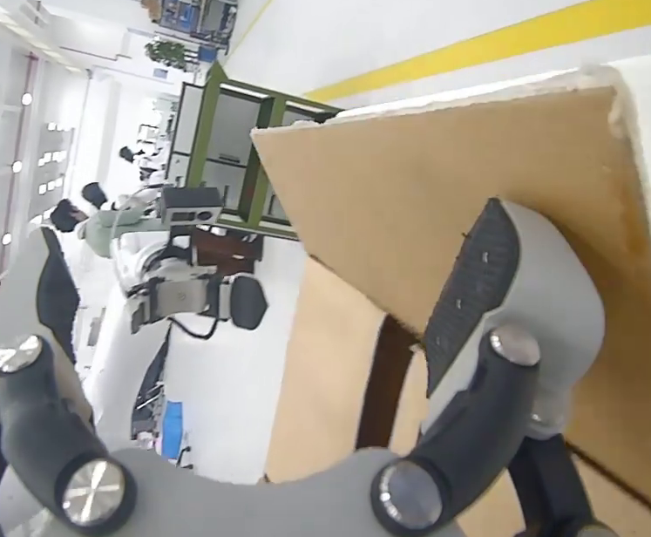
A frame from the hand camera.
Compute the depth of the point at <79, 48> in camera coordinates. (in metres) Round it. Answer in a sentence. In camera coordinates, the point at <79, 48> has a depth of 5.66 metres.
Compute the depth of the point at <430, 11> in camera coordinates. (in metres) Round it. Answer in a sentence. In camera coordinates, the point at <430, 11> has a depth of 1.55 metres.
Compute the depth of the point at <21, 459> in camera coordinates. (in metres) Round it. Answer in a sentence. In camera coordinates, the point at <21, 459> has a depth of 0.06 metres.
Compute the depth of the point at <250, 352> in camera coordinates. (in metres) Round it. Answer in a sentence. In camera coordinates, the point at <250, 352> has a depth of 3.21 metres.
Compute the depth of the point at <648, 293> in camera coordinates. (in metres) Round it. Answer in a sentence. In camera coordinates, the point at <648, 293> has a depth of 0.09 metres.
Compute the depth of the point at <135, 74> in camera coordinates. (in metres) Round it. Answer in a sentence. In camera coordinates, the point at <135, 74> has a depth of 5.86 metres.
